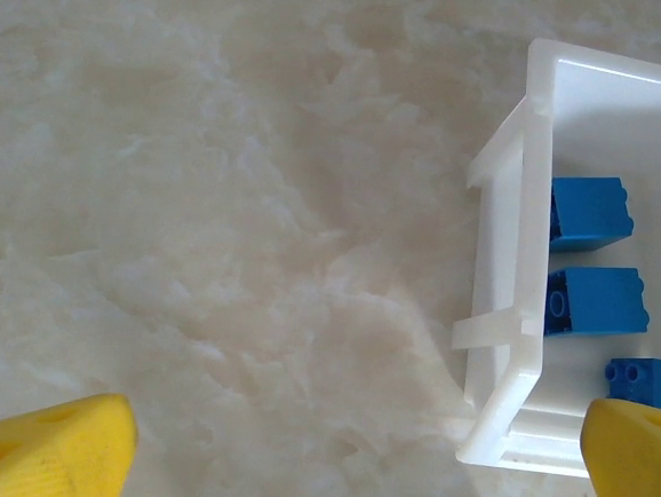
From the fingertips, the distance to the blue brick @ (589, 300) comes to 164 mm.
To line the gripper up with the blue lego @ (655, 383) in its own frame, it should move 138 mm right and 72 mm down.
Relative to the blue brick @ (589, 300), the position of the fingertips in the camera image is lower.
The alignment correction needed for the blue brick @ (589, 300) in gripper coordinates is 110 mm right and 41 mm down.
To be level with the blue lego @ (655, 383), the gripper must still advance 92 mm.
